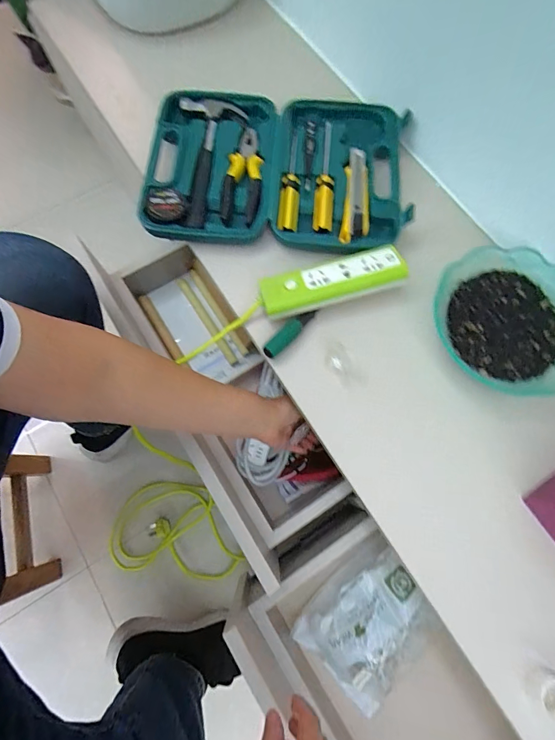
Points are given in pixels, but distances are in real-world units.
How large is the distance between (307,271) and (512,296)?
252mm

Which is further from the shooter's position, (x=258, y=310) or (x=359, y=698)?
(x=359, y=698)

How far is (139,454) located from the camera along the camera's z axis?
783mm

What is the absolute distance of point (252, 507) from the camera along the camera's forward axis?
0.524 metres

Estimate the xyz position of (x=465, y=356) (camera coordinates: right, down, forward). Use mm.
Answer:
(221, -16, 429)

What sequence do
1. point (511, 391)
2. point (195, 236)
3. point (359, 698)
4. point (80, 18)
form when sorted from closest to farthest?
1. point (511, 391)
2. point (195, 236)
3. point (359, 698)
4. point (80, 18)

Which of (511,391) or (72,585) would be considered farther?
(72,585)

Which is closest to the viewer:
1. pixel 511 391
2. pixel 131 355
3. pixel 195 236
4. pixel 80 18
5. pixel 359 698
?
pixel 131 355

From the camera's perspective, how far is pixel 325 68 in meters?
0.688

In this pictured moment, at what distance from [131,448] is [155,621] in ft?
1.062

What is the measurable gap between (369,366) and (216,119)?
435 mm

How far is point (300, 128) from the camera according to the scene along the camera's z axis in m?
0.553

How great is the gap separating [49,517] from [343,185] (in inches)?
31.57

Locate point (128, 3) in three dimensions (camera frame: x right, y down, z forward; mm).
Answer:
(-316, -779, 774)

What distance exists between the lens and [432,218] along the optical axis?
53.8 centimetres

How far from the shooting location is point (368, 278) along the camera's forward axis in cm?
44.1

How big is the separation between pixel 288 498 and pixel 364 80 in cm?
80.6

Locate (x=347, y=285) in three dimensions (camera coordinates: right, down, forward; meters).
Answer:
(0.084, -0.102, 0.440)

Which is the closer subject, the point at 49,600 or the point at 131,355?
the point at 131,355

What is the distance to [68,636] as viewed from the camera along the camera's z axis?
697 mm

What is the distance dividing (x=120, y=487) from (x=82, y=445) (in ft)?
0.381

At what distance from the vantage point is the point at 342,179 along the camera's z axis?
499mm

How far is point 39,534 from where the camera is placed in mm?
713
